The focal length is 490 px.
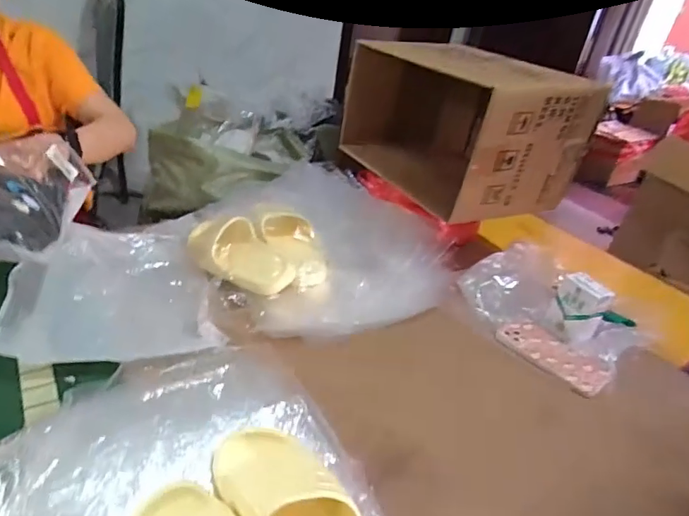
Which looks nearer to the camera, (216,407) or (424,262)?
(216,407)

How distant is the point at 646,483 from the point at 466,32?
100.81 inches

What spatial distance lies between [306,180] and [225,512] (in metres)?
0.71

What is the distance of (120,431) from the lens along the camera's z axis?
502mm

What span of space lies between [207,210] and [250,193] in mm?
113

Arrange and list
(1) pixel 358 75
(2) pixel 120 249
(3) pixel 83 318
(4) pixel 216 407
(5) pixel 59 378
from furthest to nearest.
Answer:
(1) pixel 358 75, (2) pixel 120 249, (3) pixel 83 318, (5) pixel 59 378, (4) pixel 216 407

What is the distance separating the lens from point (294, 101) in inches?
93.41

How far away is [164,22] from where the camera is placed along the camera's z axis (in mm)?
2005

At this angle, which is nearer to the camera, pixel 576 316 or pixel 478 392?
pixel 478 392

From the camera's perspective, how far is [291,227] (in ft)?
2.77

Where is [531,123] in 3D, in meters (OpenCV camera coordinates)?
(0.290, -0.211, 0.795)

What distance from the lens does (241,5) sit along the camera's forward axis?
213.4 centimetres

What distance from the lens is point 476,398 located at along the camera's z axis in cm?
67.1

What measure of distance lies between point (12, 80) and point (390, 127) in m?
0.74

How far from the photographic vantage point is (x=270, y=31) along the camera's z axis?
2.23 meters

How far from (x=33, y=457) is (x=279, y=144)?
0.96 metres

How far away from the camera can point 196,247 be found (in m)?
0.86

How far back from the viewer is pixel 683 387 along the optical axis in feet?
2.50

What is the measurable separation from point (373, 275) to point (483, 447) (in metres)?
0.31

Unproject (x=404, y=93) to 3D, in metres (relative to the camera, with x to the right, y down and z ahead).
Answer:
(0.124, -0.349, 1.055)

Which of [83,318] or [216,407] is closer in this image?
[216,407]

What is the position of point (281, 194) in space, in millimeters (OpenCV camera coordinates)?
(-134, -135, 1027)

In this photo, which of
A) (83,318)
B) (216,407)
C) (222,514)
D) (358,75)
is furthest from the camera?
(358,75)
